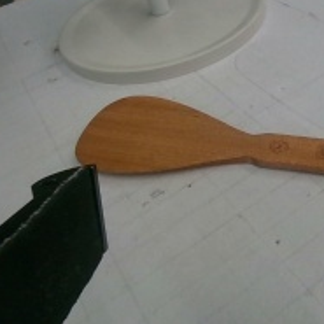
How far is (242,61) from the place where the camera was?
12.45 inches

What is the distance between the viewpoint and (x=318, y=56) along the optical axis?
0.962ft

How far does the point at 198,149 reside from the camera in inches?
9.83

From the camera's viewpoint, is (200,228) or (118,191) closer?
(200,228)

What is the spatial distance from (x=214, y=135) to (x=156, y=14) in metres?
0.19

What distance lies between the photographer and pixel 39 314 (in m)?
0.07

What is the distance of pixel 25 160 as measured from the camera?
1.003 feet

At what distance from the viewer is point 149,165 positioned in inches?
9.96

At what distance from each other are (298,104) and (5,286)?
0.784ft

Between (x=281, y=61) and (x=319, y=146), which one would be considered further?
(x=281, y=61)

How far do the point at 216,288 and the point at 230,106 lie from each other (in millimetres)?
142

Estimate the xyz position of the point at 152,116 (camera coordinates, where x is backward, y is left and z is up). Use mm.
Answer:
(-287, 5, 33)

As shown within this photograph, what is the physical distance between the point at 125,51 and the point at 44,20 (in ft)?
0.56

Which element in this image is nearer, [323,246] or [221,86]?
[323,246]

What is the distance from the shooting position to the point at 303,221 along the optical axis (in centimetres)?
19.8

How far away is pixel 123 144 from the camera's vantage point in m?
0.27

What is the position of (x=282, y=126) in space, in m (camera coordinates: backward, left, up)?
(-0.251, -0.083, 0.024)
